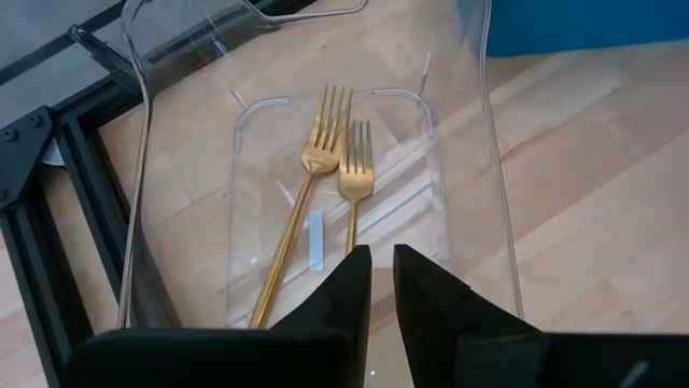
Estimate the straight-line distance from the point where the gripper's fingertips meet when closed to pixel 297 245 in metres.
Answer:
0.13

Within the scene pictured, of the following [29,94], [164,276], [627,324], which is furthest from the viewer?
[29,94]

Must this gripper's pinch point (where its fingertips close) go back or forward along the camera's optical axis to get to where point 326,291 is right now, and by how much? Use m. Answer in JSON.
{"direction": "back", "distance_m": 0.037}

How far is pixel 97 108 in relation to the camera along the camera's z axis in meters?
0.26

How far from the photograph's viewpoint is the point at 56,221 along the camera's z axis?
10.04 inches

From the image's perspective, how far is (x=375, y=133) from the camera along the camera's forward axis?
0.25 m

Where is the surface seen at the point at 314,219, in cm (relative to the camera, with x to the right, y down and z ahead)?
(-2.2, 1.5, 23.6)

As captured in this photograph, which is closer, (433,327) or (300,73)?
(433,327)

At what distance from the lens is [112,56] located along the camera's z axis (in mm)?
255

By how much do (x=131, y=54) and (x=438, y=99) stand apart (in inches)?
9.26

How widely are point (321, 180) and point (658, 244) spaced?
0.710 feet

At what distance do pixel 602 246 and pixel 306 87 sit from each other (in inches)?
8.93

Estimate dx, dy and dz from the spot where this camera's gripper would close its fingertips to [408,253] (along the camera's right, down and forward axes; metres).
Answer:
(0.007, -0.003, -0.012)

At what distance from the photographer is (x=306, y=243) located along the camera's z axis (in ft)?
0.76

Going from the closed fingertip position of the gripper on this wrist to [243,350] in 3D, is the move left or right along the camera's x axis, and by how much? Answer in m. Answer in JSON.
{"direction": "left", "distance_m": 0.021}

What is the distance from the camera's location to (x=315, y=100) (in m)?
0.26

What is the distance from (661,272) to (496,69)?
0.17 meters

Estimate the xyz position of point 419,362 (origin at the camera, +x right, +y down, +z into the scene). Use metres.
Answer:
(0.016, 0.037, 0.079)

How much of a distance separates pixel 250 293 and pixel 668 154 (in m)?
0.29

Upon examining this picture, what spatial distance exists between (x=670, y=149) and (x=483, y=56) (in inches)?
5.34

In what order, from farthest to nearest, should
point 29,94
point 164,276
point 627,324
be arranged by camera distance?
point 29,94
point 164,276
point 627,324

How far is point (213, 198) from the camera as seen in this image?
0.812 ft

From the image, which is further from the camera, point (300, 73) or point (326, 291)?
point (300, 73)

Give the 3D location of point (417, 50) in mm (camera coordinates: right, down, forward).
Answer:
(52, -111, 263)

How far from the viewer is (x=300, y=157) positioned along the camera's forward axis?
0.813 ft

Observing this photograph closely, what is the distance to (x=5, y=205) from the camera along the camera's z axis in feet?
0.78

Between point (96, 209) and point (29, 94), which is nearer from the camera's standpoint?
point (96, 209)
